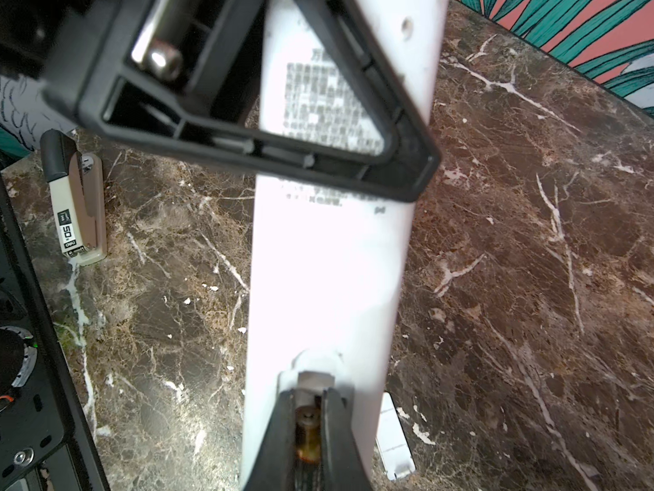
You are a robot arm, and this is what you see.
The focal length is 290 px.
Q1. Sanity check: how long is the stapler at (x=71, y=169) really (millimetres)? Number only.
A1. 150

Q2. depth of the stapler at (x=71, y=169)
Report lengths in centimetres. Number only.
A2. 34.3

